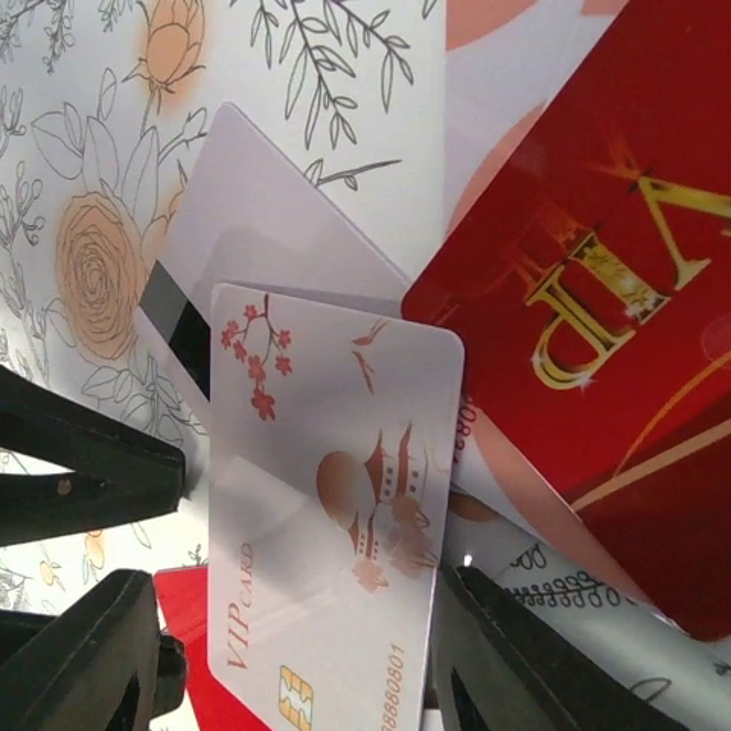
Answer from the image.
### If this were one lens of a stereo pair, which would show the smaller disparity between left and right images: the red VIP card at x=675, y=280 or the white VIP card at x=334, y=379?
The white VIP card.

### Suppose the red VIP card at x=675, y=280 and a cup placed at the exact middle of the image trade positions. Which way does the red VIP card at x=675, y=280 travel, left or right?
Left.

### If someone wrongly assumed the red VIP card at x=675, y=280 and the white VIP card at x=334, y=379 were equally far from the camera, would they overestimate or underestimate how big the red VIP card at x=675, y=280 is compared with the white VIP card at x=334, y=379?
Overestimate.

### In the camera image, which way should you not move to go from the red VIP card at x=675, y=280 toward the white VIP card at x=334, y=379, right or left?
Right.

